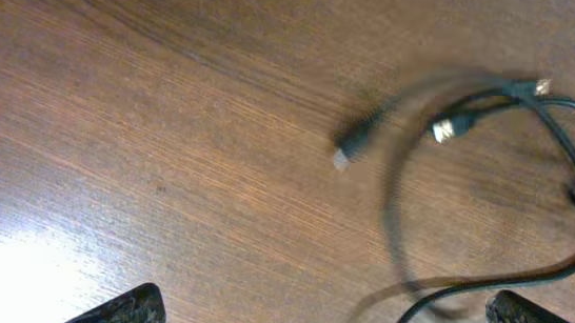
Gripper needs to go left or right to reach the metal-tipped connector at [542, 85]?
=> right
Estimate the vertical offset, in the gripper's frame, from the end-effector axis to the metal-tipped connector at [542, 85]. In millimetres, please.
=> up: 25
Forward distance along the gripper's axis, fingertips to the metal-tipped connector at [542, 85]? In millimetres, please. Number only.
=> 203
